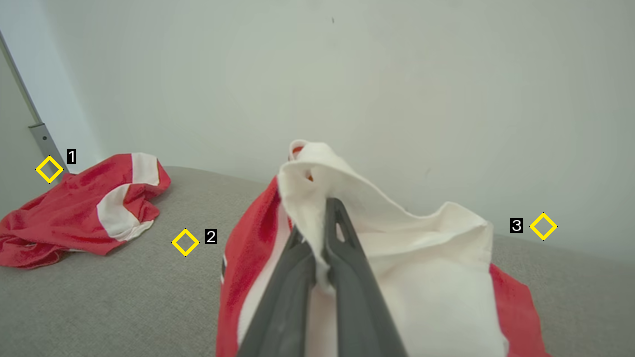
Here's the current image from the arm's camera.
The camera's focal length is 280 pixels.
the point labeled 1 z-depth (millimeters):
924
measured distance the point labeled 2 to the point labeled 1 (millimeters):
969
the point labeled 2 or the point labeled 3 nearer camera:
point labeled 2
